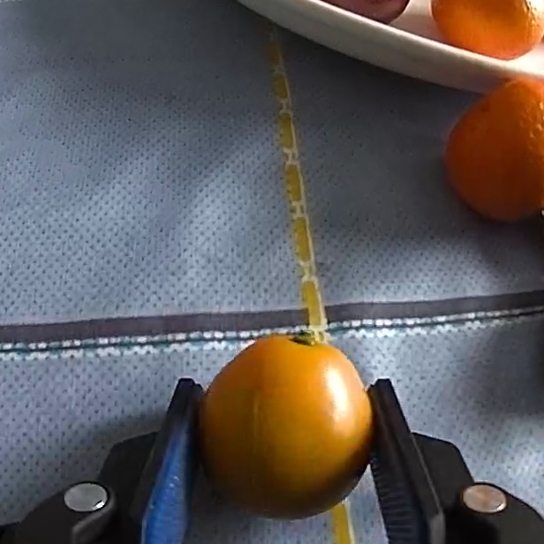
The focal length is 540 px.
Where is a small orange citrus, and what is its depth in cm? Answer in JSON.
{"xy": [285, 440], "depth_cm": 9.5}
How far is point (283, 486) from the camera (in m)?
0.096
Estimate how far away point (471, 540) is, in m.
0.071
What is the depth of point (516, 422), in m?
0.139
